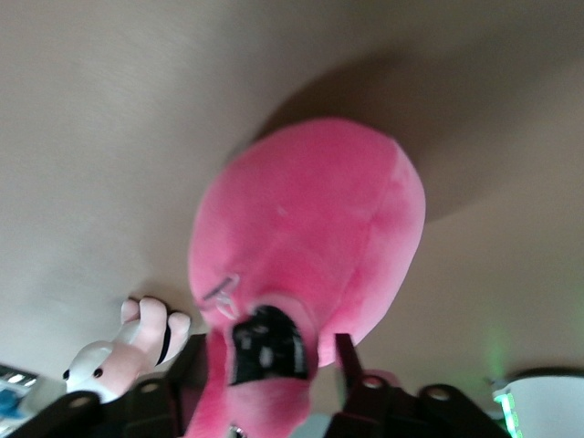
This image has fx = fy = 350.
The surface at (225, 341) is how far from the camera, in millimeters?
169 mm

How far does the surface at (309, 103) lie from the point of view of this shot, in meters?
0.237 m

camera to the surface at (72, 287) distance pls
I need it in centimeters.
59.3 cm

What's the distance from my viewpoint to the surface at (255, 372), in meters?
0.142 m

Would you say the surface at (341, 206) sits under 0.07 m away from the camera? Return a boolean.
false

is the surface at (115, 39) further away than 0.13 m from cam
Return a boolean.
true

